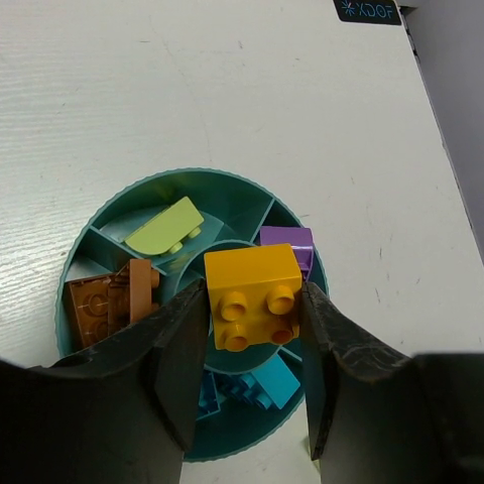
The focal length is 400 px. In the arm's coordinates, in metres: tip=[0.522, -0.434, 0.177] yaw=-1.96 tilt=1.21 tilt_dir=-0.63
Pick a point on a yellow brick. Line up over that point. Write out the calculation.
Yellow brick: at (251, 297)
Where the gripper would land: (254, 290)
Gap right in the image ≈ -0.008 m
Gap up in the image ≈ -0.004 m
Image right, in the arm's axes = (cos(yaw), sin(yaw)) = (cos(-1.96), sin(-1.96)) = (-0.379, -0.925)
Image up, in the arm's axes = (-sin(yaw), cos(yaw)) = (0.925, -0.379)
Move = gap right × image right + gap up × image up = -0.008 × (-0.379, -0.925) + (-0.004) × (0.925, -0.379) = (-0.001, 0.009) m
New position = tip + move = (0.522, -0.434) + (-0.001, 0.009) = (0.521, -0.425) m
Distance to move = √((-0.001)² + 0.009²) = 0.009 m
Lined up to begin with (within 0.02 m)? 0.009 < 0.02, so yes
